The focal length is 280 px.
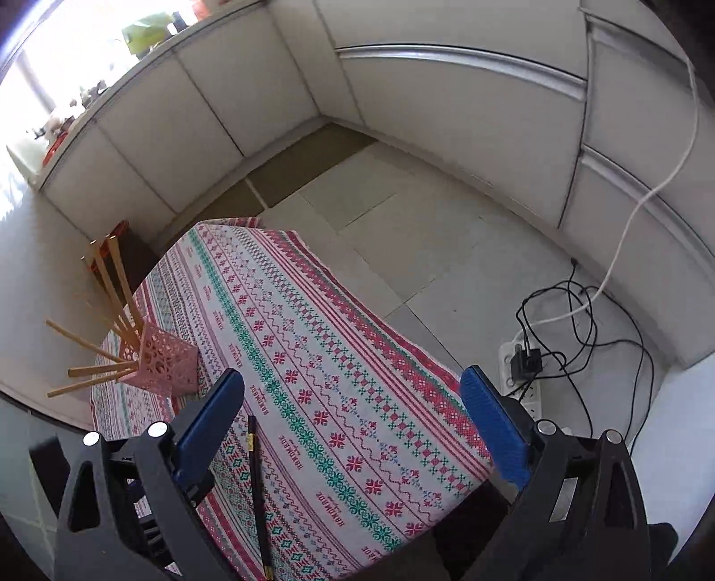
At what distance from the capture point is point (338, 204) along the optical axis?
31.44 inches

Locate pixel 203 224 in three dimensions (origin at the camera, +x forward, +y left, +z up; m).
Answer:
(0.500, 0.309, 0.148)

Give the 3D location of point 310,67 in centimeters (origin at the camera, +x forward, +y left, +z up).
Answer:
(77.7, 16.1, 87.1)

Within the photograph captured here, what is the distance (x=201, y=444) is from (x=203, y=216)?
1.235 meters

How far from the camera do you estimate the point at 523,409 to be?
7.6cm

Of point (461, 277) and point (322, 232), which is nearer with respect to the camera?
point (461, 277)

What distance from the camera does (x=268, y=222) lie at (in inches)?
34.39

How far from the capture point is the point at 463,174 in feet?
2.102

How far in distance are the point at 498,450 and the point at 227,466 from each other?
0.960ft

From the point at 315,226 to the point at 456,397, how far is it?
0.657 meters

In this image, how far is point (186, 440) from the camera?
0.061 meters

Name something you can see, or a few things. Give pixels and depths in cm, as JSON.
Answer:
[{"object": "black chopstick", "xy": [258, 492], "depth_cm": 21.9}, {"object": "power strip", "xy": [525, 380], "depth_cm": 38.1}, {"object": "holder", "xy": [168, 364], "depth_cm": 27.7}]

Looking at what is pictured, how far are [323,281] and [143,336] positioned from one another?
0.772 feet

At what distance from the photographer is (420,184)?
0.735m

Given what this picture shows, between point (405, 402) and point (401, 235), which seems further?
point (401, 235)

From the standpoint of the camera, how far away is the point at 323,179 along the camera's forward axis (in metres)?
0.896

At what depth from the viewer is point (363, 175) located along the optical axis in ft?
2.743

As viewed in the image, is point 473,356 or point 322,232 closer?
point 473,356
